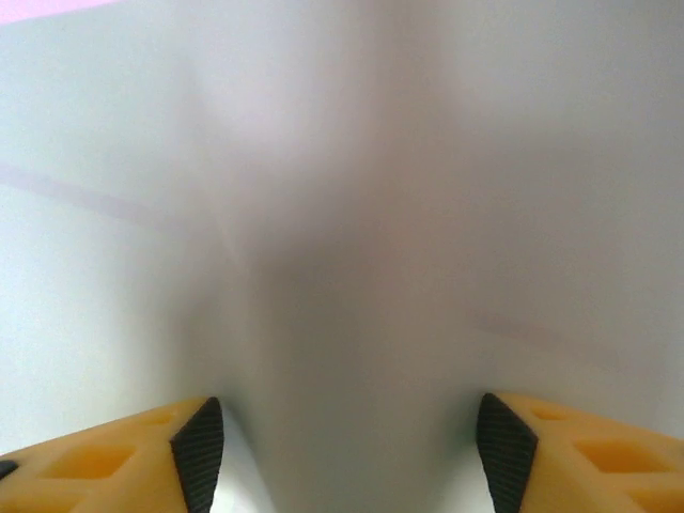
Taking depth into account, what's the distance between the point at [642, 212] and the point at [284, 285]? A rough figure will do. 7 cm
Can the camera see the paper right now? Yes
How far into the scene is the point at [624, 290], counting from the camera? A rough figure will do. It's 9 cm away.
